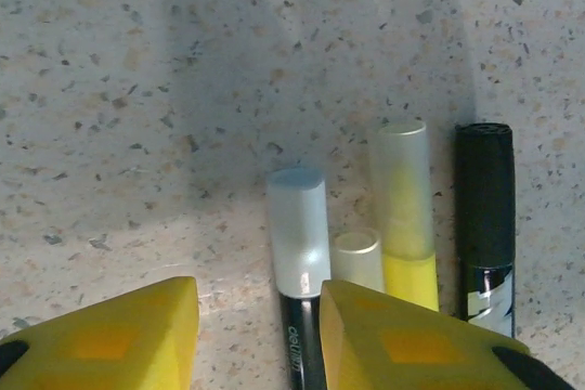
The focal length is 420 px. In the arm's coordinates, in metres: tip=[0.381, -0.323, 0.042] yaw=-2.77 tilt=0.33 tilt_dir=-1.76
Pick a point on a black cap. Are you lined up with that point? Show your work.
Black cap: at (484, 158)
Spot straight below the gripper: (241, 250)
Gap right in the image ≈ 0.062 m
Gap up in the image ≈ 0.027 m
Image right, in the arm's axes = (cos(yaw), sin(yaw)) = (cos(-2.77), sin(-2.77)) = (-0.932, -0.363)
Image up, in the arm's axes = (-sin(yaw), cos(yaw)) = (0.363, -0.932)
Move = gap right × image right + gap up × image up = 0.062 × (-0.932, -0.363) + 0.027 × (0.363, -0.932) = (-0.048, -0.048) m
New position = tip + move = (0.381, -0.323) + (-0.048, -0.048) = (0.333, -0.371) m
Distance to move = √((-0.048)² + (-0.048)²) = 0.068 m
Lined up (within 0.02 m)? 0.068 ≥ 0.02, so no
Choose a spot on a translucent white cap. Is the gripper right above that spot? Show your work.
Translucent white cap: at (297, 202)
Spot straight below the gripper: (241, 250)
Gap right in the image ≈ 0.012 m
Gap up in the image ≈ 0.018 m
Image right, in the arm's axes = (cos(yaw), sin(yaw)) = (cos(-2.77), sin(-2.77)) = (-0.932, -0.363)
Image up, in the arm's axes = (-sin(yaw), cos(yaw)) = (0.363, -0.932)
Move = gap right × image right + gap up × image up = 0.012 × (-0.932, -0.363) + 0.018 × (0.363, -0.932) = (-0.005, -0.021) m
New position = tip + move = (0.381, -0.323) + (-0.005, -0.021) = (0.376, -0.344) m
Distance to move = √((-0.005)² + (-0.021)²) = 0.022 m
Lined up (within 0.02 m)? 0.022 ≥ 0.02, so no
